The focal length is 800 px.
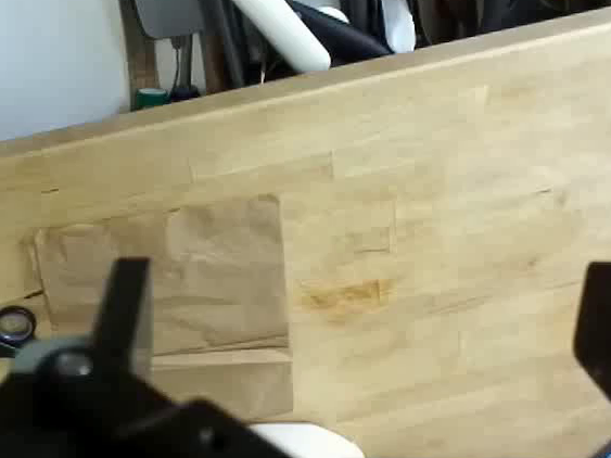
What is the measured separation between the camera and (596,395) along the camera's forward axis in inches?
28.20

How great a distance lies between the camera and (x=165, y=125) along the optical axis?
0.48 meters

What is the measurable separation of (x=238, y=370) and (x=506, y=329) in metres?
0.21

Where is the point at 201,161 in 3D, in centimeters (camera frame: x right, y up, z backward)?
(-6.7, 4.3, -50.0)

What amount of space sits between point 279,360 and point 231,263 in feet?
0.33

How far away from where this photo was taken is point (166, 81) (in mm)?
665

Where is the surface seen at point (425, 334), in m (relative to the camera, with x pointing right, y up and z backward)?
(0.091, -0.081, -0.633)

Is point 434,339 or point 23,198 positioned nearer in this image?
point 23,198

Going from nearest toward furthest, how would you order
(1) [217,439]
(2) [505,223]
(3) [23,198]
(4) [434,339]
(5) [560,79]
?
(1) [217,439]
(3) [23,198]
(5) [560,79]
(2) [505,223]
(4) [434,339]

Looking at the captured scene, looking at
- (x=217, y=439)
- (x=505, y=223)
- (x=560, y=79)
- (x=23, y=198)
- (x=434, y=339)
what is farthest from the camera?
(x=434, y=339)

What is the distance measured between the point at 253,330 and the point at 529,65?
261mm

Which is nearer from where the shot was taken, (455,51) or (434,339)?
(455,51)

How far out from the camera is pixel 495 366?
0.67 meters

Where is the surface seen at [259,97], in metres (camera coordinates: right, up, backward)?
(-0.029, 0.082, -0.491)

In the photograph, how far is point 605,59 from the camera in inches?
20.74

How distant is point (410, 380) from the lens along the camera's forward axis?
2.158 feet

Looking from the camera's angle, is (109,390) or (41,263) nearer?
(109,390)

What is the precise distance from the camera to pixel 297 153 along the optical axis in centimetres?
51.4

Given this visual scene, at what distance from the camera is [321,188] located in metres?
0.53

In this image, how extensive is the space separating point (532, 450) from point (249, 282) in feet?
1.10

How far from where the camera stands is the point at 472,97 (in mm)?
521

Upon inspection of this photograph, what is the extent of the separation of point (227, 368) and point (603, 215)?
29.5 cm
